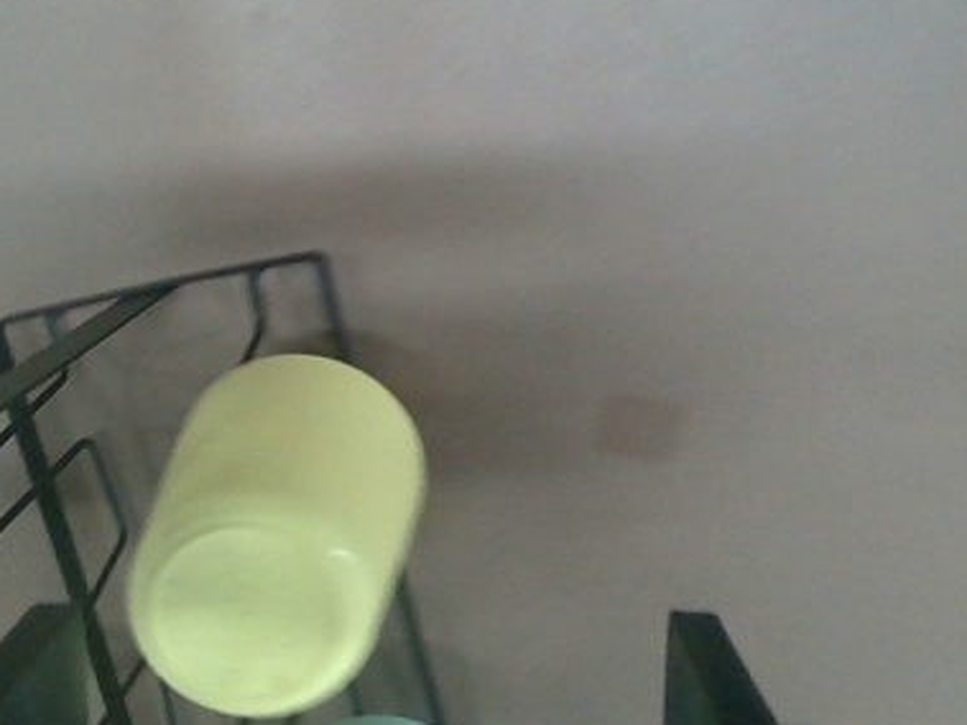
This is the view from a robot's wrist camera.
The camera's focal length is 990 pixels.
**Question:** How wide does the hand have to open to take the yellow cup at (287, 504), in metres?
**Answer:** 0.065 metres

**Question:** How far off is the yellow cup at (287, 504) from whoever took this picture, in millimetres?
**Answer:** 237 millimetres

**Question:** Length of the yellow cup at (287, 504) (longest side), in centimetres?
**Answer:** 10.0 centimetres

